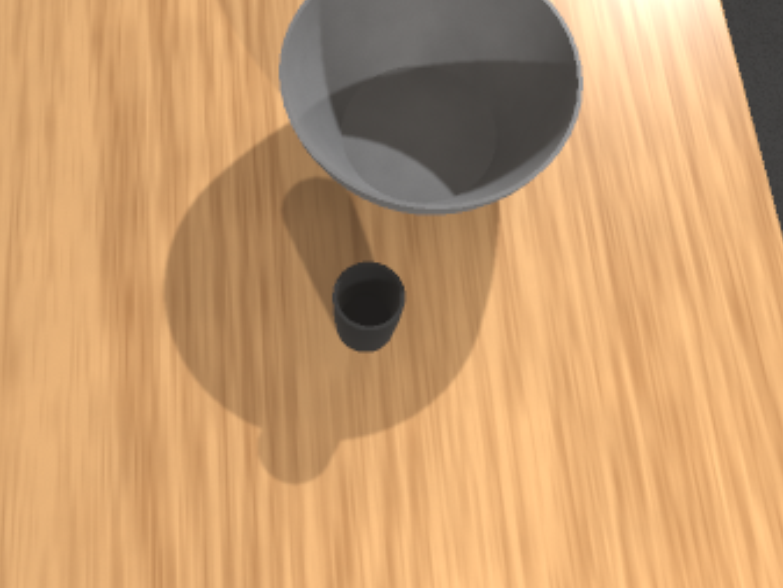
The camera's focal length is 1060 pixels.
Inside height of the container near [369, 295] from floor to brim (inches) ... 1.6
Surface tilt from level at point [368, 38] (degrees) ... 61
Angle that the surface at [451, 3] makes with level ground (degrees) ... 65
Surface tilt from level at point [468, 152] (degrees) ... 0
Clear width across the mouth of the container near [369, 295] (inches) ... 1.3
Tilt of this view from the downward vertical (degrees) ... 20
